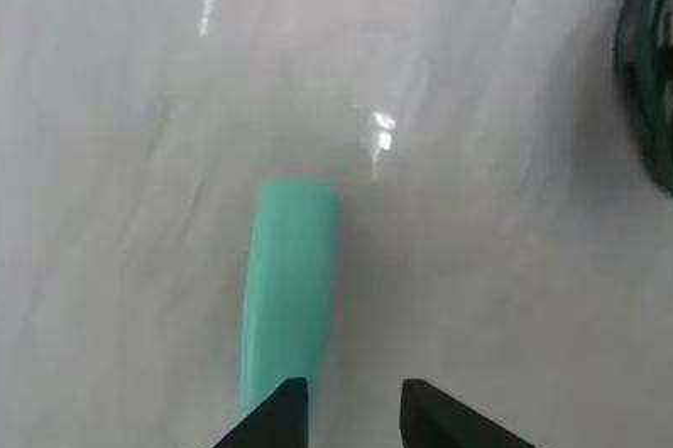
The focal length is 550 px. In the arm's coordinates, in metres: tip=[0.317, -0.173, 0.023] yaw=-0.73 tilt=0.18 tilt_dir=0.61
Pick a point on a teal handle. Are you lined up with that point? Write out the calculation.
Teal handle: at (289, 279)
Going straight down, the gripper lands at: (344, 363)
Gap right in the picture: about -0.014 m
Gap up in the picture: about 0.023 m
Picture right, in the arm's axes = (cos(yaw), sin(yaw)) = (cos(-0.73), sin(-0.73)) = (0.745, -0.667)
Picture up, in the arm's axes = (-sin(yaw), cos(yaw)) = (0.667, 0.745)
Move = gap right * picture right + gap up * picture up = -0.014 * (0.745, -0.667) + 0.023 * (0.667, 0.745) = (0.005, 0.026) m
Goal = tip + move = (0.317, -0.173) + (0.005, 0.026) = (0.322, -0.147) m
Length of the move = sqrt(0.005^2 + 0.026^2) = 0.026 m
Lined up (within 0.02 m)? 0.026 >= 0.02, so no
